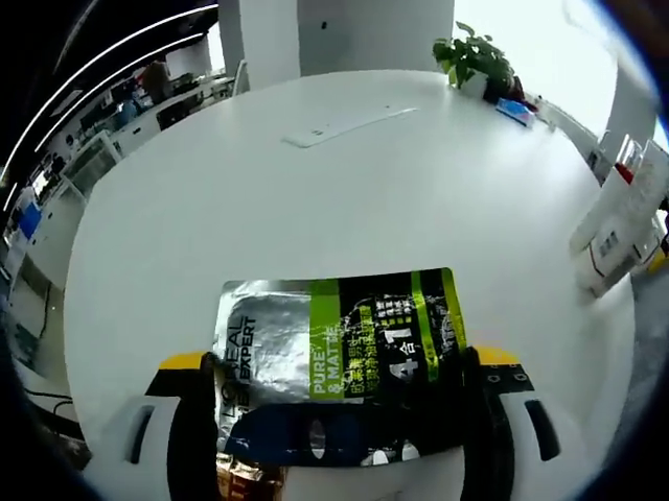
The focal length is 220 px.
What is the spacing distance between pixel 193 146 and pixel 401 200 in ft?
1.219

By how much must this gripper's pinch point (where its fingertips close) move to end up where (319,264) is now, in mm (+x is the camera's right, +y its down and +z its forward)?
(-11, -41, 27)

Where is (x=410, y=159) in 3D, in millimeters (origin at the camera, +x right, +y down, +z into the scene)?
(83, -108, 237)

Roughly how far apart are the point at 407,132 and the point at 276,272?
28.2cm

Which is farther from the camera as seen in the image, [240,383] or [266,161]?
[266,161]

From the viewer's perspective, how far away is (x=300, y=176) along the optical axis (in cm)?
21.6

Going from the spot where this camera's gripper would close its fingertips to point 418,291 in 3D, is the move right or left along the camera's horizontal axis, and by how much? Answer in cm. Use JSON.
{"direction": "right", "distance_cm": 4.2}

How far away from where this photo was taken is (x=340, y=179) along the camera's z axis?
21.1 cm

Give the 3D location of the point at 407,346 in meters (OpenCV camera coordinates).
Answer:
(0.030, 0.042, 0.088)

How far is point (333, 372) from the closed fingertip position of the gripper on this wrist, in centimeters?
4.1

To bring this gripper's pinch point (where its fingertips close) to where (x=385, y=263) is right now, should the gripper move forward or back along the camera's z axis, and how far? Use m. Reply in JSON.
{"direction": "forward", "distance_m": 0.026}

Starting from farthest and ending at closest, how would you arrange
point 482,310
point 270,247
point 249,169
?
1. point 249,169
2. point 270,247
3. point 482,310

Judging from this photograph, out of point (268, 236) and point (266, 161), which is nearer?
point (268, 236)

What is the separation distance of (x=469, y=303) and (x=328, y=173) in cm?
17.5

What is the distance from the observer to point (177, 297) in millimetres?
132

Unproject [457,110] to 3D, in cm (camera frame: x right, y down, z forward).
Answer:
(29.6, -35.5, 41.7)

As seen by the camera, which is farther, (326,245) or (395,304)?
(326,245)

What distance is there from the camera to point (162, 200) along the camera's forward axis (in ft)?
0.695

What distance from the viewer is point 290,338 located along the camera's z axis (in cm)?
9.4

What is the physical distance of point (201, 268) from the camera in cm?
14.9

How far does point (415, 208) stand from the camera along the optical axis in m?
0.184

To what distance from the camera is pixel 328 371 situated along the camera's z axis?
3.29 inches

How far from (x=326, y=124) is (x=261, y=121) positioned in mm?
134

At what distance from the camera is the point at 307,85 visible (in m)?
0.557

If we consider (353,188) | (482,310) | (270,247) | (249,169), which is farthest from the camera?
(249,169)

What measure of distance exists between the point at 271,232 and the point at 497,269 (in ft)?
0.601

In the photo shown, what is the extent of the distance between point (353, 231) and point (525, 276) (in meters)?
0.153
